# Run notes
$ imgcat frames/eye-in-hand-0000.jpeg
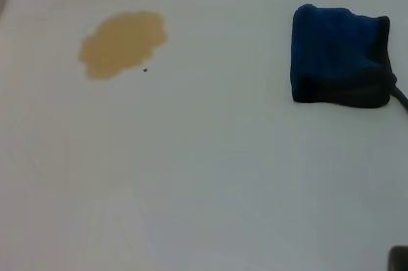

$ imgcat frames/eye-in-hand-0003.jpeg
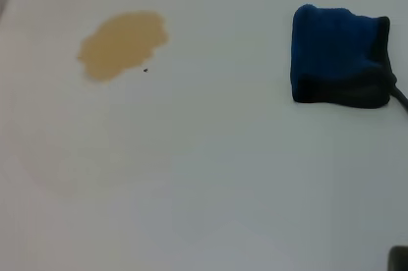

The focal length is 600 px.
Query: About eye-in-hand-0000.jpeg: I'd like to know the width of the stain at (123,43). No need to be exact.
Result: around 91 millimetres
